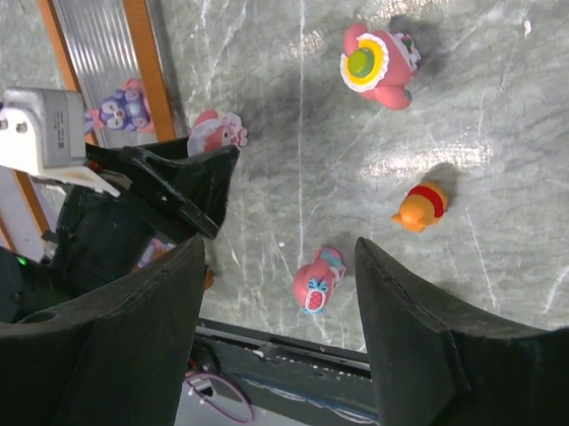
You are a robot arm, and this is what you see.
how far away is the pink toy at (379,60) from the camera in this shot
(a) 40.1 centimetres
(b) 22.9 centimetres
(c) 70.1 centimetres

b

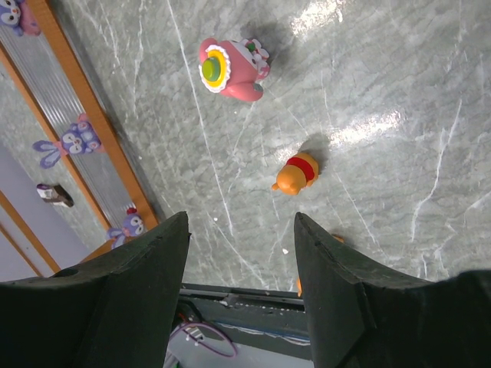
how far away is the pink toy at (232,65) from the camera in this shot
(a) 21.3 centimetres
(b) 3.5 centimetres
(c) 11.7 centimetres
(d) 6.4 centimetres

a

